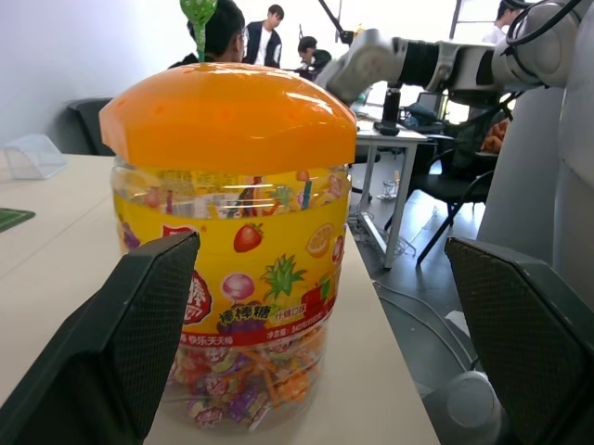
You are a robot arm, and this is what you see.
* **pixel column 35, row 172-pixel column 239, row 248 closer to camera:** pixel column 239, row 248
* **pixel column 71, row 228 to pixel column 477, row 280 depth separation (centimetres):** 38
* **depth at pixel column 306, row 187 (centimetres):** 16
* **pixel column 228, row 176 observed depth (centimetres):** 15
* **sensor-to-pixel column 241, row 118 distance (centimetres):** 14
* **measured distance pixel column 241, row 118 to pixel column 306, row 187 (centimetres):** 4
